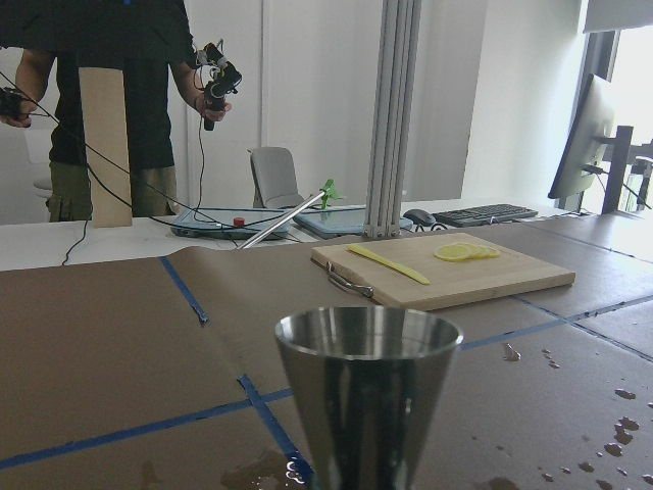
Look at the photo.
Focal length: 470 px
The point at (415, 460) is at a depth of 0.18 metres.
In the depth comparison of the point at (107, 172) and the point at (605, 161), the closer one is the point at (107, 172).
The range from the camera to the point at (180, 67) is 1.53 metres.
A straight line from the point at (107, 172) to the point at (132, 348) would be 0.86 metres long.
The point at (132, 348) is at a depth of 0.46 metres.
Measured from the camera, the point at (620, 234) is 1.05 metres away.
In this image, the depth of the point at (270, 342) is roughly 0.49 metres.
